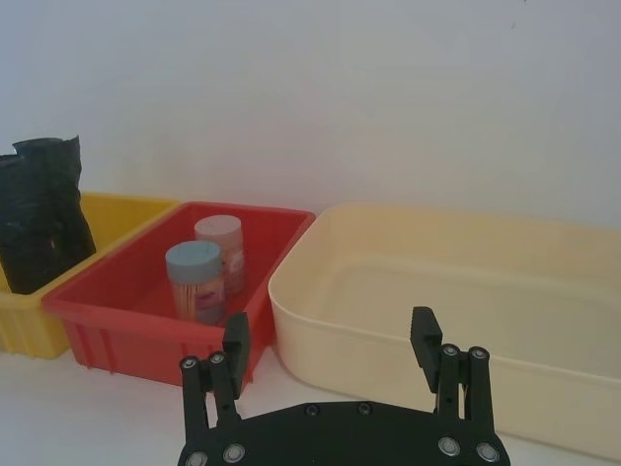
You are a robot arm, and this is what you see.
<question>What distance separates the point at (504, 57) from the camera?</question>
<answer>405 mm</answer>
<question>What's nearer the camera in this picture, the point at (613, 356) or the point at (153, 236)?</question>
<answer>the point at (613, 356)</answer>
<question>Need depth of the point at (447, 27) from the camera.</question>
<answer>408 mm</answer>
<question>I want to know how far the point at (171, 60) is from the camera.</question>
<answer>539 mm</answer>
